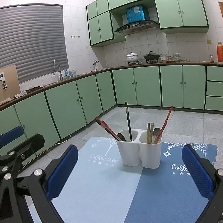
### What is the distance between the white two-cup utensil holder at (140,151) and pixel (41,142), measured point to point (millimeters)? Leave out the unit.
330

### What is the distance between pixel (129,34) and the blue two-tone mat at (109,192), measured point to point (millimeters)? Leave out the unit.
2778

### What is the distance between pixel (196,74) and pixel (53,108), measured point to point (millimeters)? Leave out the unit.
2020

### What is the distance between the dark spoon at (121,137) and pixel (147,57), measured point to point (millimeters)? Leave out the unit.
1999

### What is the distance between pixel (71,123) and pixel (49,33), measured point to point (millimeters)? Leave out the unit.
1634

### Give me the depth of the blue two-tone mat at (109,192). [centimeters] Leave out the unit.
34.7

